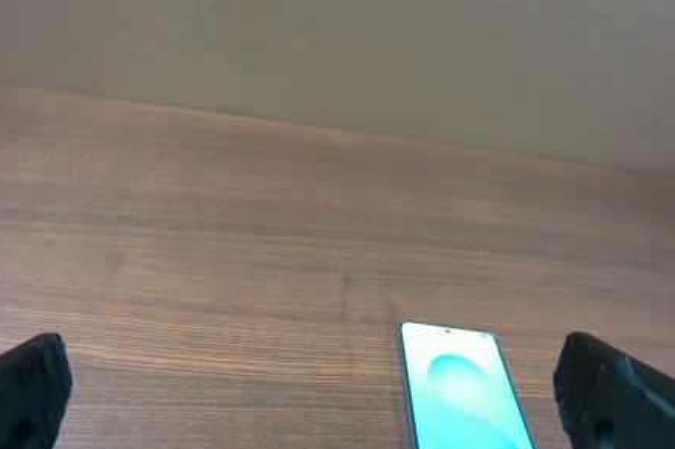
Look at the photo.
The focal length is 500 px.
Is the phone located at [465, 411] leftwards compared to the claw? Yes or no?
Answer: no
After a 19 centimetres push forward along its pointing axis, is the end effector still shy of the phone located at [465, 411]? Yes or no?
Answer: no
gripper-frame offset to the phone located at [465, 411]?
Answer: 8.7 centimetres to the right, then 17.6 centimetres down, then 13.3 centimetres forward
